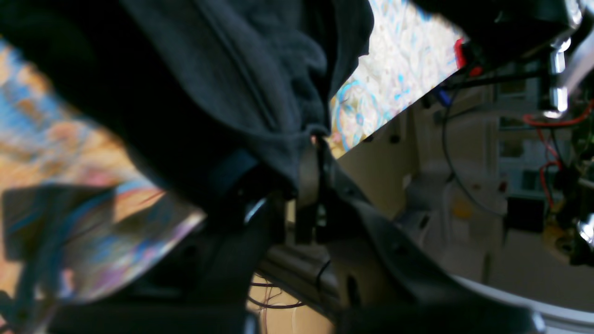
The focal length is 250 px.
Q: Find the depth of pixel (x=70, y=264).
A: 5.0 inches
Q: What's the distance from my viewpoint to pixel (x=42, y=116)?
A: 4.6 inches
Q: Pixel (x=48, y=311) closer than 3 inches to the lens?
A: No
Q: In this picture, how far from the camera is pixel (x=12, y=288)?
A: 4.4 inches
Q: Camera-to-pixel (x=80, y=223) range?
A: 5.1 inches
Q: Pixel (x=10, y=139) is how far from the camera?
A: 4.3 inches
Q: Camera-to-pixel (x=28, y=189) range?
A: 4.5 inches
